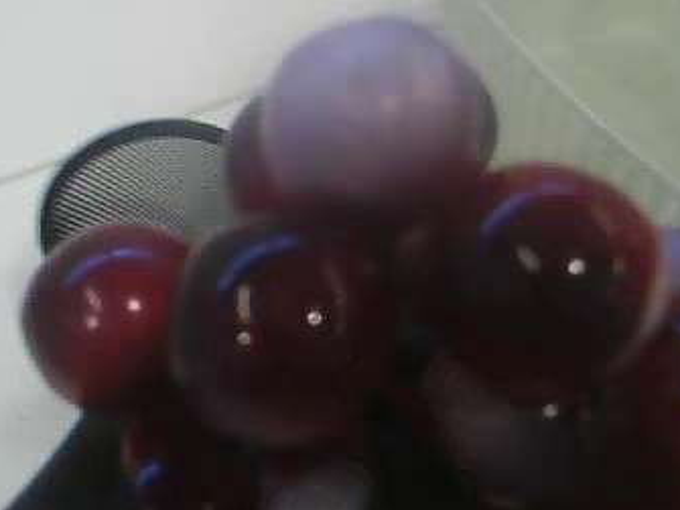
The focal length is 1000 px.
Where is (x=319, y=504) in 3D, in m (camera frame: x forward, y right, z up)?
(0.086, -0.002, -0.021)

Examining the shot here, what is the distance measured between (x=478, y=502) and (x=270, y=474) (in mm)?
19

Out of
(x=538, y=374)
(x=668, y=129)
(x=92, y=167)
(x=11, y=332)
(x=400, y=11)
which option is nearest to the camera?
(x=538, y=374)

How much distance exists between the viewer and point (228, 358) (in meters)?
0.078

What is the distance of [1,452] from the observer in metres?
0.387

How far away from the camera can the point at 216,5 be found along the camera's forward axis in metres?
0.545

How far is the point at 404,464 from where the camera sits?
0.311 feet

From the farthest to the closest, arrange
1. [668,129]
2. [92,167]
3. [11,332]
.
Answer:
[668,129] → [11,332] → [92,167]

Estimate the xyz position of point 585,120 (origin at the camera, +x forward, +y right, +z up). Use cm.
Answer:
(37.3, 8.8, 4.9)

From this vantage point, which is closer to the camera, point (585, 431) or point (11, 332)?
point (585, 431)

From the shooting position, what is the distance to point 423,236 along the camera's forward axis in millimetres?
87

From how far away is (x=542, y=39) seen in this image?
0.515 m

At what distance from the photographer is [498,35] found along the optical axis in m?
0.398

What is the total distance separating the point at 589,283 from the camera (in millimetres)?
81

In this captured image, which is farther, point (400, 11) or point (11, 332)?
point (400, 11)

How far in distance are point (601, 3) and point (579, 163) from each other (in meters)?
0.161

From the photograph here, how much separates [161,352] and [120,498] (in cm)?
1.3

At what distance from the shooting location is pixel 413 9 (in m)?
0.543

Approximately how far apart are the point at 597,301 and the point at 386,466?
25 mm

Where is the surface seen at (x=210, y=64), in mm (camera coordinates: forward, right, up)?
(516, -68, 100)

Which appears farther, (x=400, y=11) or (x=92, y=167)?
(x=400, y=11)
